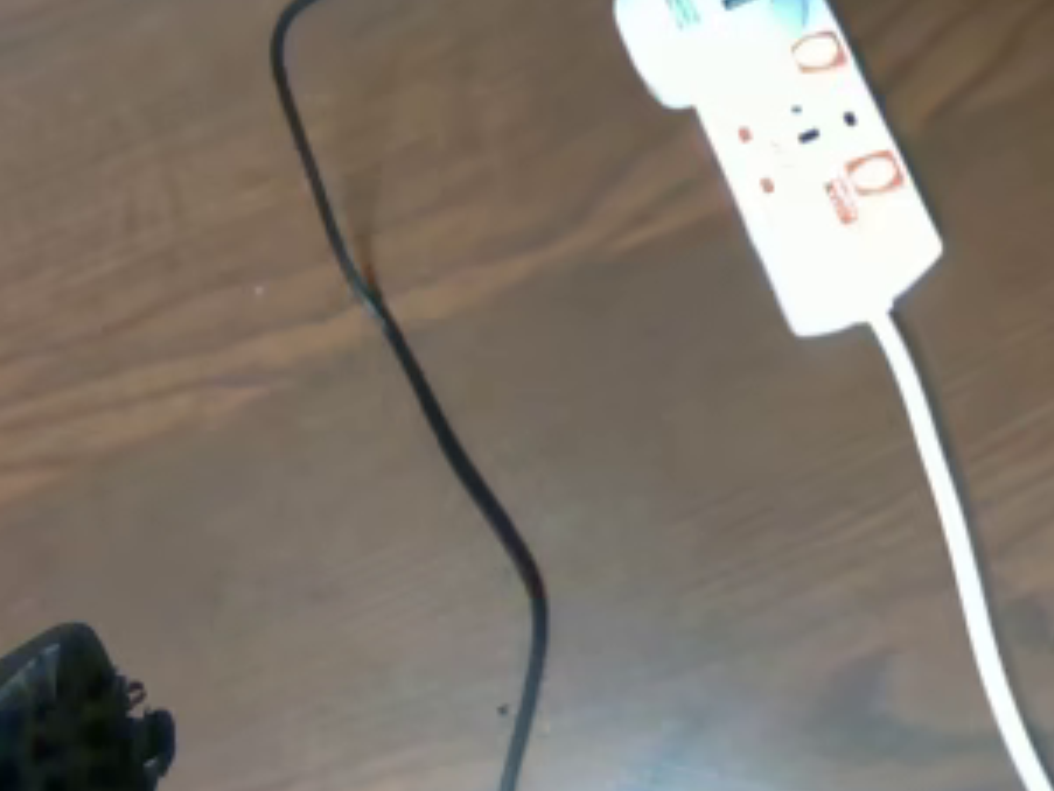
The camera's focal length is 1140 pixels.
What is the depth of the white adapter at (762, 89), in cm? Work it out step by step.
Real span ≈ 6.4 cm
Edges: (702, 118), (848, 50)
Span in pixels = √((848 − 702)² + (118 − 50)²) = 161 px
Distance = focal length × real span ÷ span in pixels = 1140 × 6.4 ÷ 161 = 45.3 cm
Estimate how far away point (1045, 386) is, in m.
0.437
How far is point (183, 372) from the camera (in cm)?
48.3
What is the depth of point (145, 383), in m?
0.484
